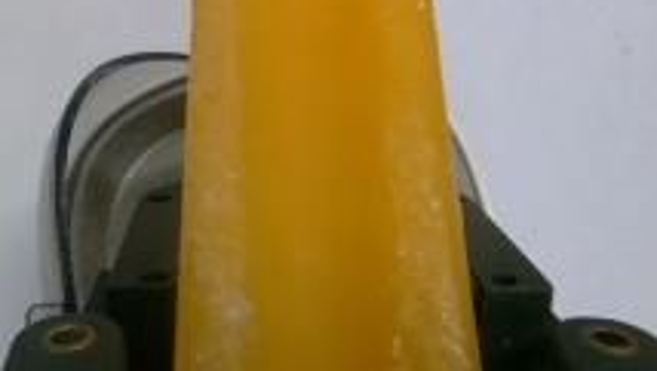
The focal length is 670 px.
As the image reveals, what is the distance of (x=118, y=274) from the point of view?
8.4cm

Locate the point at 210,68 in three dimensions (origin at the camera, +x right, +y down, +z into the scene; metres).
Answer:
(-0.015, -0.015, 0.085)

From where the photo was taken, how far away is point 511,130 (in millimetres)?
215

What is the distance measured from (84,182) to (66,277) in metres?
0.02

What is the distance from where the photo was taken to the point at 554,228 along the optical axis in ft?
0.67

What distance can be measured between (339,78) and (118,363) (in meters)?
0.04

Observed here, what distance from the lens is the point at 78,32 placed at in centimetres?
18.8

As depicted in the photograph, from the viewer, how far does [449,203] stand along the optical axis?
8.2 centimetres

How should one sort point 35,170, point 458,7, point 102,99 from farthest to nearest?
point 458,7 → point 35,170 → point 102,99

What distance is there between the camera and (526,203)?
8.08 inches

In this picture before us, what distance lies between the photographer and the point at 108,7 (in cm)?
19.4

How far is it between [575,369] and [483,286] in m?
0.01

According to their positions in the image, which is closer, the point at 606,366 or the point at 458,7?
the point at 606,366

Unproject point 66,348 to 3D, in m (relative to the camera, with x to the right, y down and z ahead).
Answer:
(-0.030, 0.018, 0.071)

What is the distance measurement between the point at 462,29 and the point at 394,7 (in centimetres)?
14.2

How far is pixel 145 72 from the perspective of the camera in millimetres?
135

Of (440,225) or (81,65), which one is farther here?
(81,65)

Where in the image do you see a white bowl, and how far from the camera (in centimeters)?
(108, 167), 14.1 centimeters
